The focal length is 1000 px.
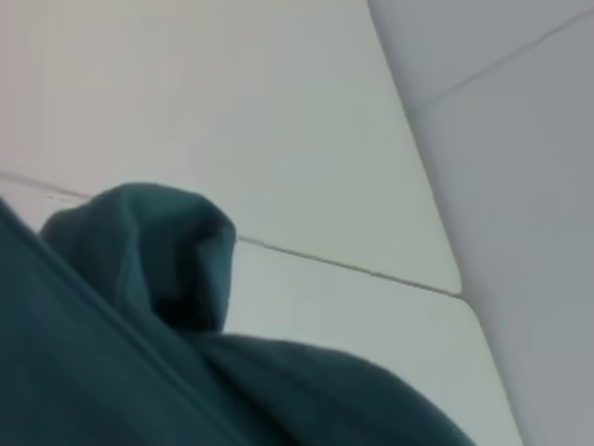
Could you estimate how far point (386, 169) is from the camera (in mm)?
886

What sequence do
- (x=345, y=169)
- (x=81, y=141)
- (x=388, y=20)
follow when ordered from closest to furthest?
1. (x=81, y=141)
2. (x=345, y=169)
3. (x=388, y=20)

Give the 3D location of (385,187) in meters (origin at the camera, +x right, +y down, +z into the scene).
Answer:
(0.076, -0.031, 0.865)

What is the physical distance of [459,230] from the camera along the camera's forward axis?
938 mm

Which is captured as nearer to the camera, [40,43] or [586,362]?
[40,43]

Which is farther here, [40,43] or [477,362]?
[477,362]

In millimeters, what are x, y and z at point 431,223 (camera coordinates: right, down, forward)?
(123, 1, 917)

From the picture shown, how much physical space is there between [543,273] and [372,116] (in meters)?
0.21

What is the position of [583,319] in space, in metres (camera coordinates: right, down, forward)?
(0.247, 0.083, 0.854)

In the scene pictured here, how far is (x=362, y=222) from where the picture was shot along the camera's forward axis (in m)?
0.79

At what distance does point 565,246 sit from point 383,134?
19.1 centimetres

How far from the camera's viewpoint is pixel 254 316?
1.975 feet

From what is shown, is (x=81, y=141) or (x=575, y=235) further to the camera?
(x=575, y=235)

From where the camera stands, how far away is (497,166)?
923 millimetres

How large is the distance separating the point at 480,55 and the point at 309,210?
31.5cm

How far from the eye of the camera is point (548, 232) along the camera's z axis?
0.88 m

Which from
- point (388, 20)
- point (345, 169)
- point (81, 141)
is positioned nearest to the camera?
point (81, 141)

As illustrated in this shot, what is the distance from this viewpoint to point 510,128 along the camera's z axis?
0.92m

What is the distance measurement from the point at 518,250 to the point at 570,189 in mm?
71

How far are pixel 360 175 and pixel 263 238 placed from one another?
0.20 metres

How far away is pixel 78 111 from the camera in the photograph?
21.70 inches

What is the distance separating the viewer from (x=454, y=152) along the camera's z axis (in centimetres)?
95.2

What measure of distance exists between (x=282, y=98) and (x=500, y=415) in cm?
33.1
